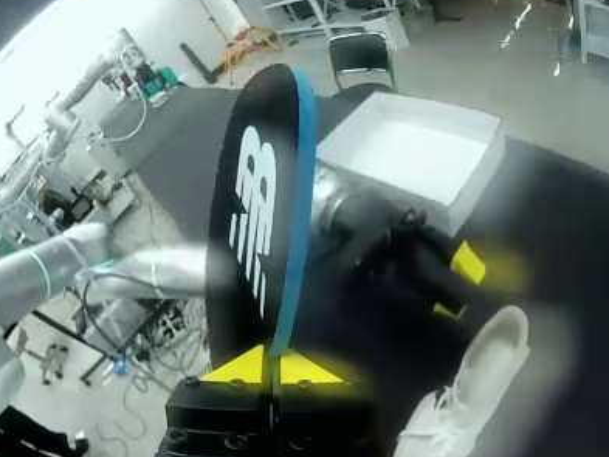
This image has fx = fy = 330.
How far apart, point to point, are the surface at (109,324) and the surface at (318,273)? ~1.65 metres.
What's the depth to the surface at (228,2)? ~4.02 metres.
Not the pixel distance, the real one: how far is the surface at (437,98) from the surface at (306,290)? ~2.12 metres.
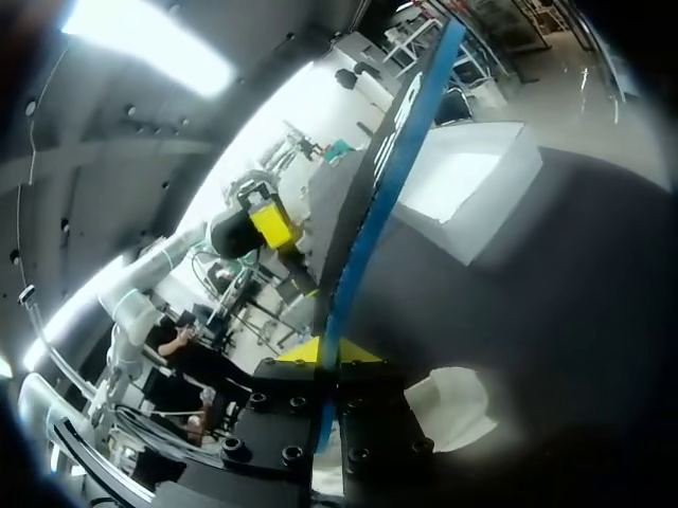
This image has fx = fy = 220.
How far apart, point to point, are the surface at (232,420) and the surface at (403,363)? ~2.32 metres.
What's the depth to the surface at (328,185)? ~1.85 metres.
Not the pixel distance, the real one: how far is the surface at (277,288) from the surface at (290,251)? ~1.95 metres.
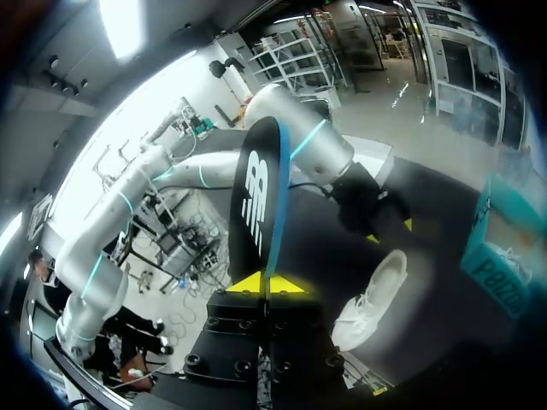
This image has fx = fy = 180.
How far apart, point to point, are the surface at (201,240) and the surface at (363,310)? ~1.98 metres.
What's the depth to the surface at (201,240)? ~2.01 metres.
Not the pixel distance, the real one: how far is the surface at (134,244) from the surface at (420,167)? ~4.70 metres.
